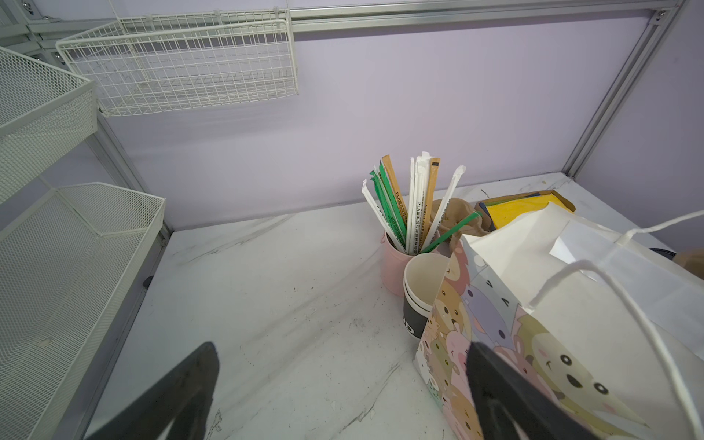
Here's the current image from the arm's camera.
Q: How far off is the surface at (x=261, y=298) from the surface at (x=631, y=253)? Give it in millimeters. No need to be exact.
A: Just about 497 mm.
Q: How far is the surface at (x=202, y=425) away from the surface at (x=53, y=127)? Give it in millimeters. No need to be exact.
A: About 333 mm.
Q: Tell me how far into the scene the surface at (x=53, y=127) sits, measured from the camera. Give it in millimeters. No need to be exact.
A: Roughly 248 mm.
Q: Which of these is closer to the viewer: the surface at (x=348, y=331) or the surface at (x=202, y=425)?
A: Should be the surface at (x=202, y=425).
